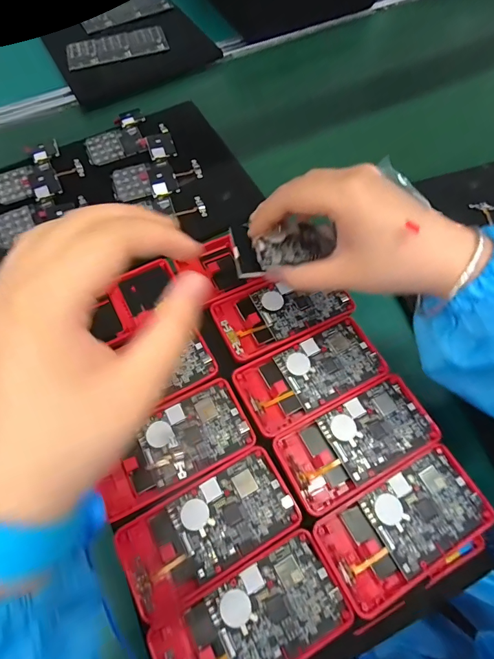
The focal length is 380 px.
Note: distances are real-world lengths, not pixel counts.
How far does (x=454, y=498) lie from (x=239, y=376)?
7.14 inches

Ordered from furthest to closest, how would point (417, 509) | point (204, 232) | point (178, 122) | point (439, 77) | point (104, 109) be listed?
point (439, 77) > point (104, 109) > point (178, 122) > point (204, 232) > point (417, 509)

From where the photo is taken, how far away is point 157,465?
11.10 inches

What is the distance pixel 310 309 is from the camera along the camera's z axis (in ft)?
1.119

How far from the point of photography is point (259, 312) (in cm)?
33.9

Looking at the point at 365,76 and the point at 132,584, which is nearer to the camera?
the point at 132,584

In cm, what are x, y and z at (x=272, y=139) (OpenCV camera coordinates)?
(6.4, -47.6, 94.1)

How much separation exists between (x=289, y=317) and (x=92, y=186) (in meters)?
0.353

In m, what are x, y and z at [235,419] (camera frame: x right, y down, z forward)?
(-0.009, 0.071, 0.297)

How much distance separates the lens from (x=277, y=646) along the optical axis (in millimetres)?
235

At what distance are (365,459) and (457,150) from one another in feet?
3.967

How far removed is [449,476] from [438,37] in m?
1.040

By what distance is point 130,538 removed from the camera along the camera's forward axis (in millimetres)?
260

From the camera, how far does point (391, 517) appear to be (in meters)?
0.264

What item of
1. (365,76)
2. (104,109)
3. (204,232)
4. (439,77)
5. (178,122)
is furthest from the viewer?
(439,77)

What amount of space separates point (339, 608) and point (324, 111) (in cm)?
96.4

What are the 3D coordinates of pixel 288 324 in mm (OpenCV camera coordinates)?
(37, -4, 333)

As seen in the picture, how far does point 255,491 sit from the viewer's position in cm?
27.4

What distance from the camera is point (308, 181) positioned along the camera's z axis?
0.780 ft

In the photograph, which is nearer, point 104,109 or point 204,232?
point 204,232

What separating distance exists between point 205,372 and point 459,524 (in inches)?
8.51

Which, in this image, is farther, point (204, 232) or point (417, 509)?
point (204, 232)

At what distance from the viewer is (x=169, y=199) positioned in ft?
1.592
